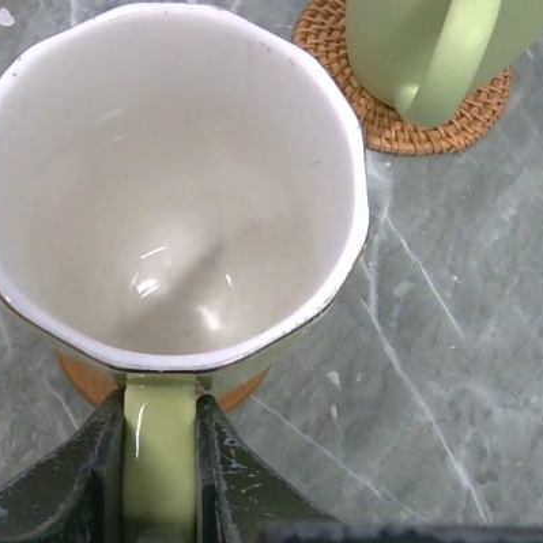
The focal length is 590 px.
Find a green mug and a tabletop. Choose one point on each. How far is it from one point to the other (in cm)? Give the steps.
Green mug: at (161, 178), depth ≈ 16.4 cm
Tabletop: at (502, 342), depth ≈ 23.6 cm
Difference in the image plane ≈ 14.2 cm
Depth difference = 23.6 - 16.4 = 7.2 cm
Straight-line distance = sqrt(difference in the image plane^2 + depth difference^2) = sqrt(14.2^2 + 7.2^2) = 15.9 cm
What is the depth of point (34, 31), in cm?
26.9
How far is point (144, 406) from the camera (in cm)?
11.8
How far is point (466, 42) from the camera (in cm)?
16.2
